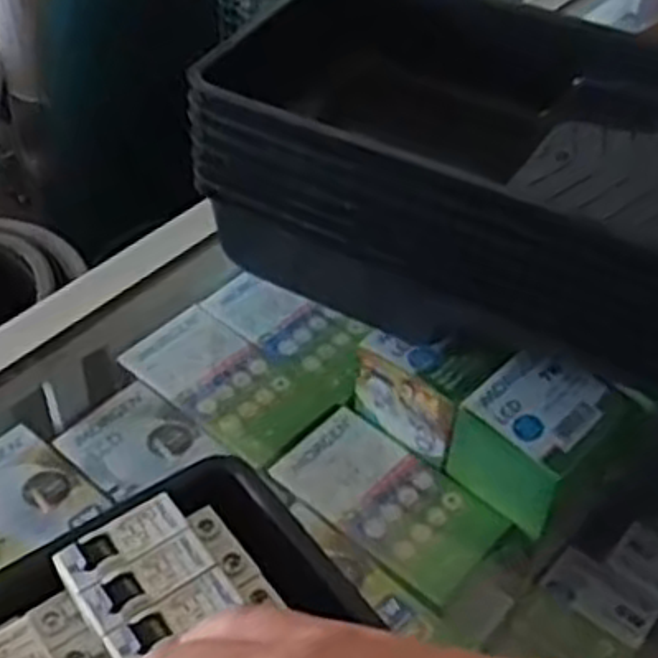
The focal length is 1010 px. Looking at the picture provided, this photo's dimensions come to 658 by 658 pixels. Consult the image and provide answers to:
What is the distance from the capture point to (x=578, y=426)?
0.489 metres

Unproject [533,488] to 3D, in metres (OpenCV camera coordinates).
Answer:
(0.098, 0.076, 0.485)

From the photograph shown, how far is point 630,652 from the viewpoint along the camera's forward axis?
0.532m

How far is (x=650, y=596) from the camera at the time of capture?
55.8 cm

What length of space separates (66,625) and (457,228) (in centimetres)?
21.6

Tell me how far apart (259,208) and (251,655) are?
0.829 ft

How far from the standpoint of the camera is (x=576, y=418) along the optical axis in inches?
19.28

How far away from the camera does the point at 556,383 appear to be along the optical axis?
1.645 feet

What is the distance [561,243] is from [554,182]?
6.8 cm

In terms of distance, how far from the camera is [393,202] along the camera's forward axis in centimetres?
43.4

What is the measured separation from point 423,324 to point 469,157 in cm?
11.5

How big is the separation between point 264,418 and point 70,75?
0.916 m

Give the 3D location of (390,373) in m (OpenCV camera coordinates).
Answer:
(0.031, 0.023, 0.521)

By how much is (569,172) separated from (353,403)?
0.181 metres

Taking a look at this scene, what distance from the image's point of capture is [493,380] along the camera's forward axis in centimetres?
50.2

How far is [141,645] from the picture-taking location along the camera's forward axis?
320 mm

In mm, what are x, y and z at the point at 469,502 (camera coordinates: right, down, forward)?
(72, 89, 522)

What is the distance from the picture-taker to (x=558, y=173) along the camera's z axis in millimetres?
463
